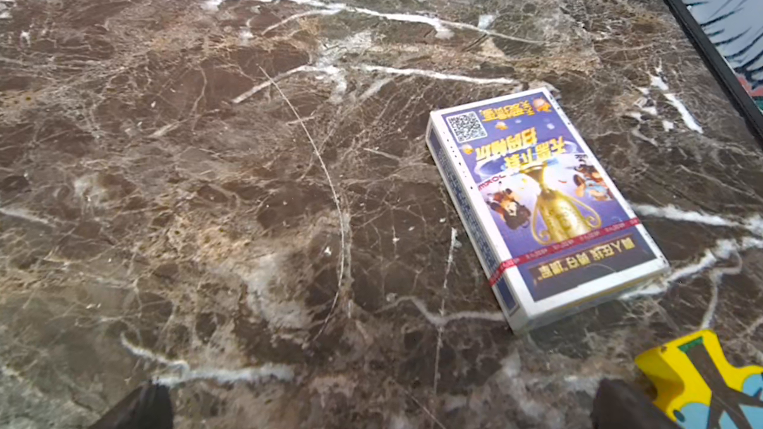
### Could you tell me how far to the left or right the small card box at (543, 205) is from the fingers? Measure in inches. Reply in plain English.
Approximately 2.6 inches right.

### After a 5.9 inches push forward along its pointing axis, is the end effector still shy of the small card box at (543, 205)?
No

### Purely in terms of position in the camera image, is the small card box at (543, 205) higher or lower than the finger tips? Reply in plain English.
In the camera image, the small card box at (543, 205) appears higher than the finger tips.

